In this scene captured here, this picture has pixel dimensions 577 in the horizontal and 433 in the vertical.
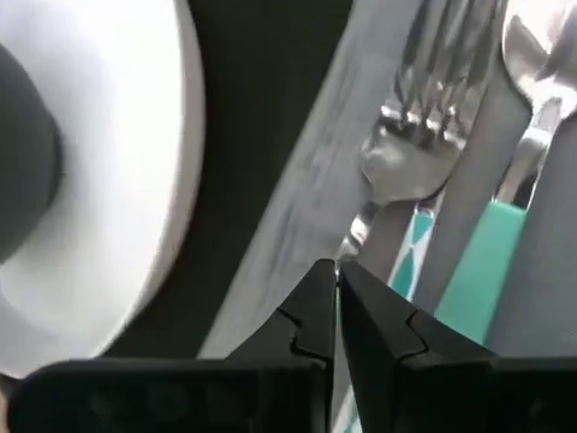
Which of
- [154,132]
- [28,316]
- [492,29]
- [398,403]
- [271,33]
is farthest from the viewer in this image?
[28,316]

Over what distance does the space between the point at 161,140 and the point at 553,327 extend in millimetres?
161

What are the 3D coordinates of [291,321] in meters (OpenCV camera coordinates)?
(0.001, 0.019, 0.070)

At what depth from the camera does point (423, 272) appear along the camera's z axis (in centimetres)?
12.1

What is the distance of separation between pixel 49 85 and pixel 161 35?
0.088 metres

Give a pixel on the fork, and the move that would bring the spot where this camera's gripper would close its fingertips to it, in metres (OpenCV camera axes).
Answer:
[412,137], offset (0.023, -0.043, 0.012)

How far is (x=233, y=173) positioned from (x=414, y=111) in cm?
7.6

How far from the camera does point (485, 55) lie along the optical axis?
109 mm

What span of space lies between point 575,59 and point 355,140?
64 mm

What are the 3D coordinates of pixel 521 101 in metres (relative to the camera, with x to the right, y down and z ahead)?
(0.065, -0.032, 0.105)

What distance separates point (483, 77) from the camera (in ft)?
0.359

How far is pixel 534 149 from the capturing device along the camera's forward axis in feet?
0.338

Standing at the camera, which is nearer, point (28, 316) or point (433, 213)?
point (433, 213)

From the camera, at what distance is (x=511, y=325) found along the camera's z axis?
0.103 m

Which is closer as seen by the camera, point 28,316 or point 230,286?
point 230,286

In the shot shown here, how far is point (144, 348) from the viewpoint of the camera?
0.194 metres

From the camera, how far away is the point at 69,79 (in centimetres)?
21.1

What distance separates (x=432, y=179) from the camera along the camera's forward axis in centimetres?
11.8
